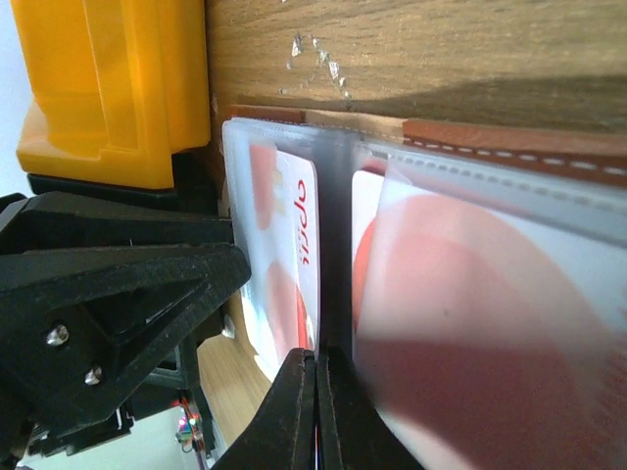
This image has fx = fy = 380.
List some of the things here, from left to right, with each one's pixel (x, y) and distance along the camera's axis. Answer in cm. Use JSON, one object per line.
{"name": "yellow plastic case", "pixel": [120, 87], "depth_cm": 13.8}
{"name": "clear plastic card holder", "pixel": [330, 153], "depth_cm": 9.2}
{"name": "clear plastic card holder", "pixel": [491, 320], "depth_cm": 5.8}

